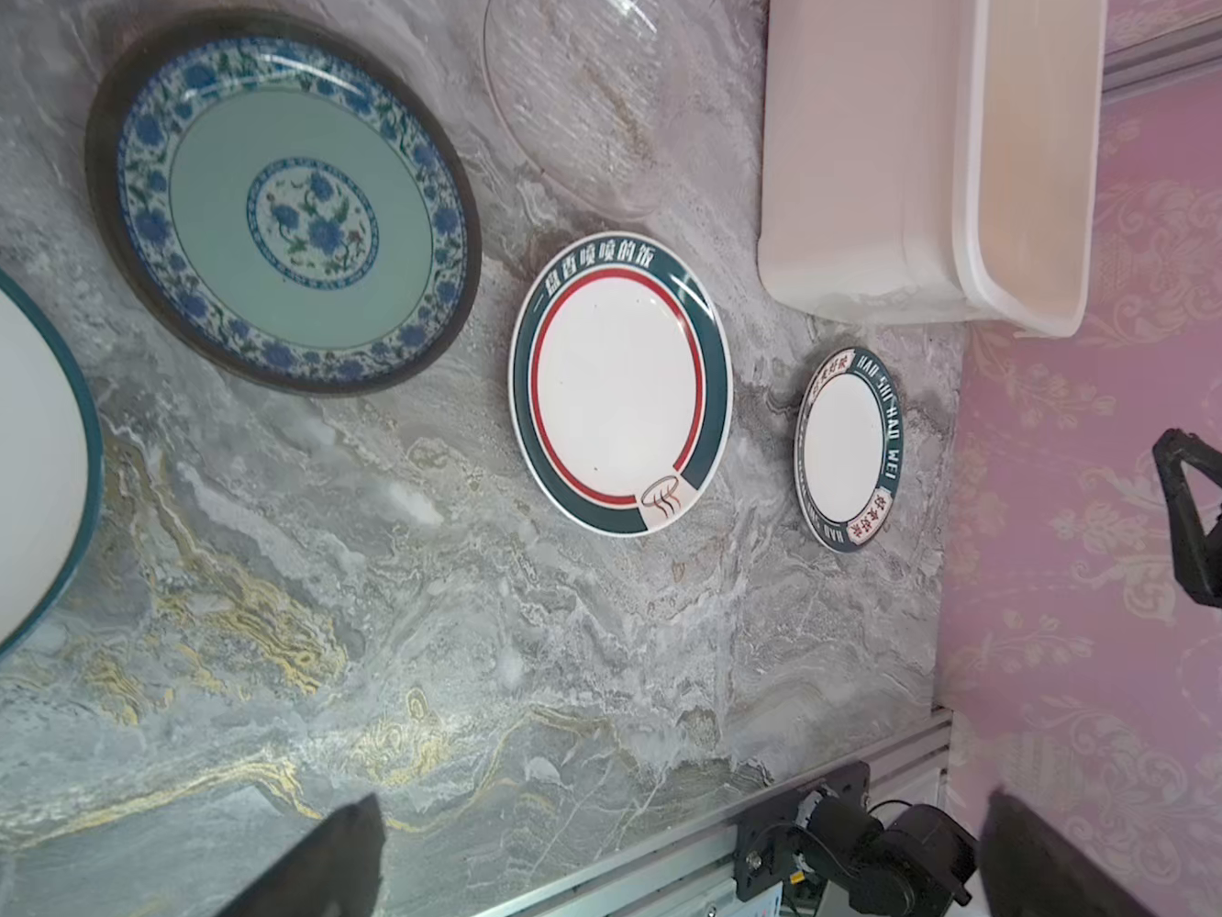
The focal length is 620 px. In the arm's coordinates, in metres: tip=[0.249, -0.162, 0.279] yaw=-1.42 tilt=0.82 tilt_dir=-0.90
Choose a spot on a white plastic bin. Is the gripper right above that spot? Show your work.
White plastic bin: at (935, 42)
Where the gripper would land: (281, 554)
Error right in the picture ≈ 0.326 m
Error up in the picture ≈ 0.269 m
Picture right, in the arm's axes = (cos(yaw), sin(yaw)) = (cos(-1.42), sin(-1.42)) = (0.150, -0.989)
Picture up, in the arm's axes = (-sin(yaw), cos(yaw)) = (0.989, 0.150)
Move = error right * picture right + error up * picture up = 0.326 * (0.150, -0.989) + 0.269 * (0.989, 0.150) = (0.315, -0.282) m
New position = tip + move = (0.249, -0.162) + (0.315, -0.282) = (0.564, -0.444) m
Distance to move = sqrt(0.315^2 + (-0.282)^2) = 0.423 m
Lined up (within 0.02 m)? 0.423 >= 0.02, so no
